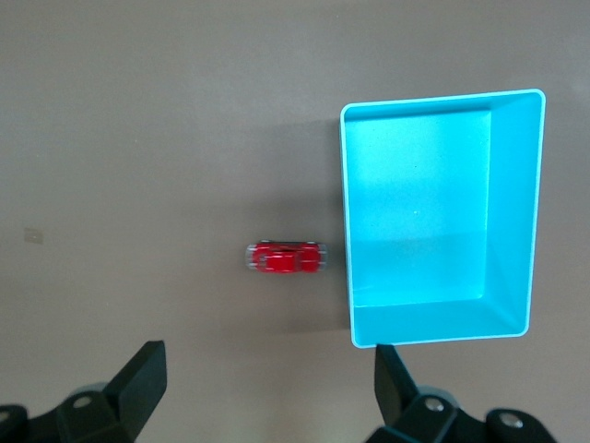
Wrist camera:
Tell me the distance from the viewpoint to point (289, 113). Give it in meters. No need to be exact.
Around 0.52 m.
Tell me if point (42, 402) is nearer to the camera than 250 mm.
Nope
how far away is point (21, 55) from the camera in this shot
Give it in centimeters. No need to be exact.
Maybe 50 cm.
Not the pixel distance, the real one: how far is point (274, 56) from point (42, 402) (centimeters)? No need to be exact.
~70 cm
